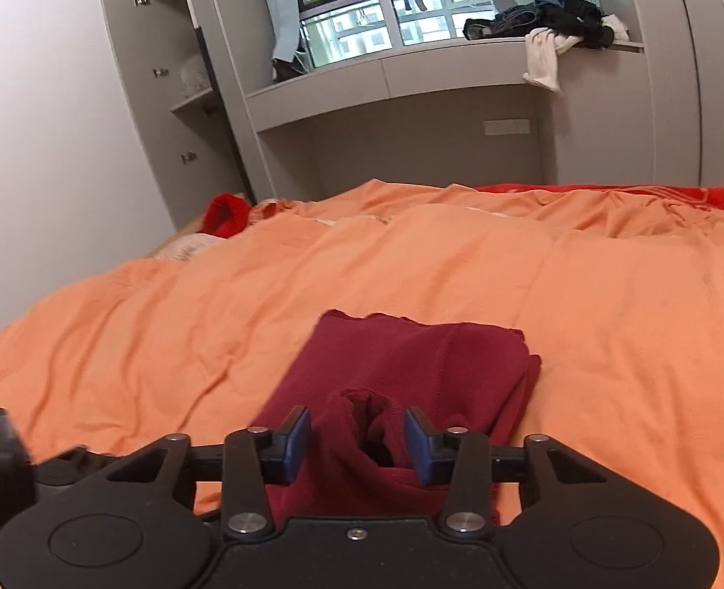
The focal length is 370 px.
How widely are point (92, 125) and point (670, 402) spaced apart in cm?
211.8

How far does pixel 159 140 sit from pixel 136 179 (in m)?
0.275

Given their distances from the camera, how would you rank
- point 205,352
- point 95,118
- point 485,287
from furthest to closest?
point 95,118 → point 205,352 → point 485,287

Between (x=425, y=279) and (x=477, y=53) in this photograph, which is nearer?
(x=425, y=279)

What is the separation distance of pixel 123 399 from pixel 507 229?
60.9cm

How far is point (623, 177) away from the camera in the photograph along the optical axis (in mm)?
1293

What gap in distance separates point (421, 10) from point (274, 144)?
1319 mm

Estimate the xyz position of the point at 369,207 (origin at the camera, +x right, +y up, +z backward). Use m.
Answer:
(0.023, 0.257, -1.077)

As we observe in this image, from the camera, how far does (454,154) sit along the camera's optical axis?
1.977m

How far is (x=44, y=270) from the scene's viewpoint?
1.178 metres

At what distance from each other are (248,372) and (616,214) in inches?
33.99

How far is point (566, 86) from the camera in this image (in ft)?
3.848

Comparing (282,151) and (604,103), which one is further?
(282,151)

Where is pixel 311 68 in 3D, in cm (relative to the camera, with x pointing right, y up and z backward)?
(-29.0, 131.8, -186.4)

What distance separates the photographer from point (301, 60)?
5.519ft

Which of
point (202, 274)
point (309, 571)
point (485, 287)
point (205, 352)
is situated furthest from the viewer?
point (202, 274)

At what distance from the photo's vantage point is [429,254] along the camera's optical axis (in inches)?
19.45

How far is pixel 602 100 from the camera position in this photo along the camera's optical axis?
3.755ft

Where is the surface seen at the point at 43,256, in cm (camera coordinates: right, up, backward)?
(-138.6, 20.5, -116.9)

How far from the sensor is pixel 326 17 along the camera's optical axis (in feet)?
6.179

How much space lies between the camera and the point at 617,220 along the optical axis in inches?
28.27

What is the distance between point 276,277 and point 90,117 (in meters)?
1.642

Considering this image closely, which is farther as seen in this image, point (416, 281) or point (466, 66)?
point (466, 66)
